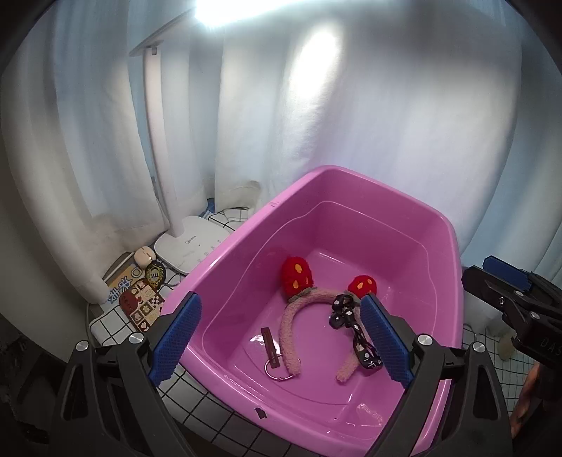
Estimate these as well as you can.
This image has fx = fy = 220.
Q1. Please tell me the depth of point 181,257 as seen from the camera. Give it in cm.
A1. 40.1 cm.

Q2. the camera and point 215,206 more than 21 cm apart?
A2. Yes.

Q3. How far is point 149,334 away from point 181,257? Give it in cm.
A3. 36.1 cm.

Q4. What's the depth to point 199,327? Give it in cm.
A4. 19.0 cm.

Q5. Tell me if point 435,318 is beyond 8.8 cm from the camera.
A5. Yes.

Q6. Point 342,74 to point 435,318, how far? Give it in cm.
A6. 33.2 cm.

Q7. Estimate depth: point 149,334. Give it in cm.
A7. 7.0 cm.

